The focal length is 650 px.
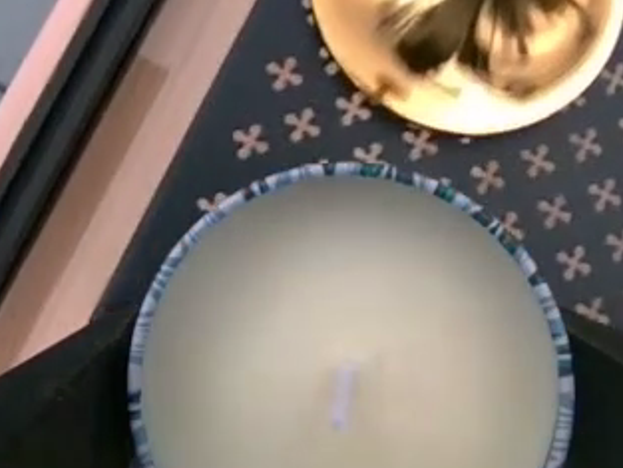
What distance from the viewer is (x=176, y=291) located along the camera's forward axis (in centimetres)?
8.7

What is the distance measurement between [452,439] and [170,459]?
0.037 m

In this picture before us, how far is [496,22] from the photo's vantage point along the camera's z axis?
0.418 feet

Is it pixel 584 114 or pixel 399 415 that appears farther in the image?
pixel 584 114

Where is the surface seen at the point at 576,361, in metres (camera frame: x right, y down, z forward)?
(0.037, 0.018, 0.092)

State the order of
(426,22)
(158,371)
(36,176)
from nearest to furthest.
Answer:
(158,371)
(426,22)
(36,176)

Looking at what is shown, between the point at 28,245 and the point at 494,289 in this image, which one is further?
the point at 28,245

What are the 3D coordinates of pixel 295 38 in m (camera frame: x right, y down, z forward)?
(-0.003, -0.041, 0.135)

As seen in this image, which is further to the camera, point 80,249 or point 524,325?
point 80,249

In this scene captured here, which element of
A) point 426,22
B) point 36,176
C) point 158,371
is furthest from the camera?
point 36,176

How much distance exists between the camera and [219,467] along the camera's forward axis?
0.085m

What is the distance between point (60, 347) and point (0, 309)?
0.199 meters

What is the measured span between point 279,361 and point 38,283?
20.5cm

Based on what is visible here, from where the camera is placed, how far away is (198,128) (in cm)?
13.3

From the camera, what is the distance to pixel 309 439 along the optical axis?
3.37 inches

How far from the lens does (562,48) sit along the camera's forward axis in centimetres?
13.2

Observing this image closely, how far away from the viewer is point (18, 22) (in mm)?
1107

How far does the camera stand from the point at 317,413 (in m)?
0.086

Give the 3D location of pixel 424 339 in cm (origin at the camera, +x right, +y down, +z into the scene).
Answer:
(1.5, 1.4, 8.6)

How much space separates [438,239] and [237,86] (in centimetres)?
6.5

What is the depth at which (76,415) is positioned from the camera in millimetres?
75

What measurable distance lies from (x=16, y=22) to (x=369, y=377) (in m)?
1.213
